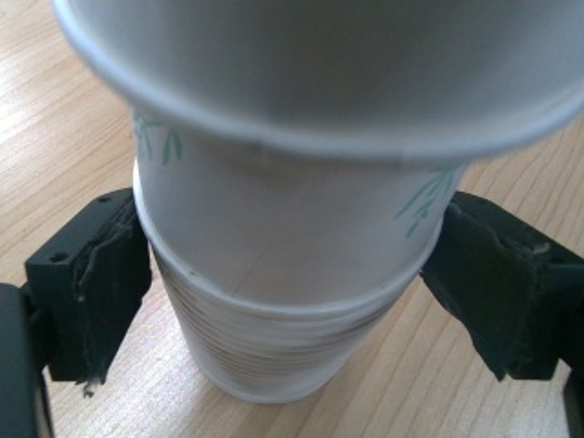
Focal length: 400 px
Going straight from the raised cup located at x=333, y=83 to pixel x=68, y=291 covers 58 mm.
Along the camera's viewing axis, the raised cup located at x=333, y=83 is 36 mm out.
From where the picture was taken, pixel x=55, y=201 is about 194 mm away.
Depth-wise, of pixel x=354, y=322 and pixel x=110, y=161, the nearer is pixel x=354, y=322.
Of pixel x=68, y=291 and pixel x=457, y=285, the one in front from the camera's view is pixel x=68, y=291.
